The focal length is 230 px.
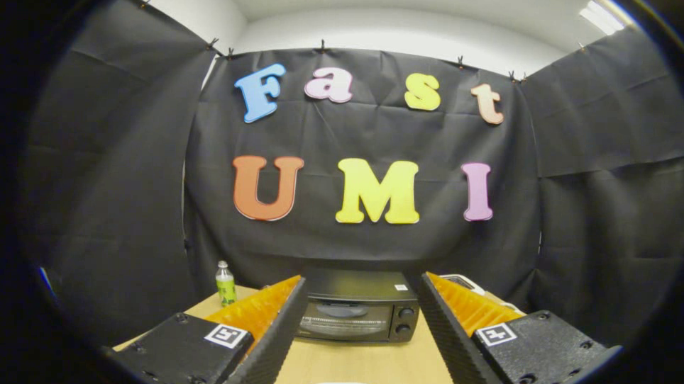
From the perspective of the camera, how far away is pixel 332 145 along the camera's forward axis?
3.264ft

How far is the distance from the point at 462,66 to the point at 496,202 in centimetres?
97.1

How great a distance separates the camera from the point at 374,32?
3.832ft

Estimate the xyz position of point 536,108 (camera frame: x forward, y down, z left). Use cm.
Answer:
(92.2, -58.2, -113.7)

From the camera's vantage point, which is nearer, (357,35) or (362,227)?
(362,227)

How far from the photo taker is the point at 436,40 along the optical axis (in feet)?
3.782

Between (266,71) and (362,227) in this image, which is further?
(266,71)

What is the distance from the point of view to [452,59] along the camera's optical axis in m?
1.116

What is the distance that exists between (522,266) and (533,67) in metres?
1.733

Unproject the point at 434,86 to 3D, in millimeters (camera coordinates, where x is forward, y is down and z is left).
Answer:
(1055, -654, -482)

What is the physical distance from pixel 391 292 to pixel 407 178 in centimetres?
59.7

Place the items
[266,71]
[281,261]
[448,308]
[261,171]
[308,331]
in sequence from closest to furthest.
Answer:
[448,308] < [308,331] < [281,261] < [261,171] < [266,71]

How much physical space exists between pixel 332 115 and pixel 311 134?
144 millimetres

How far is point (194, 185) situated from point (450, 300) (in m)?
1.087

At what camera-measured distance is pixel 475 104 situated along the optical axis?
103.0cm

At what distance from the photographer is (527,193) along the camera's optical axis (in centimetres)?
91.9

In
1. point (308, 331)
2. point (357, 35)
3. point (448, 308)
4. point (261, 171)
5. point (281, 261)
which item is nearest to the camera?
point (448, 308)

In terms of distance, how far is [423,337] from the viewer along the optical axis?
520 millimetres

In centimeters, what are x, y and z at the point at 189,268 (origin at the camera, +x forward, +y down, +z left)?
(86.4, 40.7, 72.9)

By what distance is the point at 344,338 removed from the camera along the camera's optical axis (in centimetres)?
50.9

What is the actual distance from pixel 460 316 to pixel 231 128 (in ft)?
3.779

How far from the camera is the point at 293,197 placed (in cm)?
93.5

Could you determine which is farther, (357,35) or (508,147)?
(357,35)
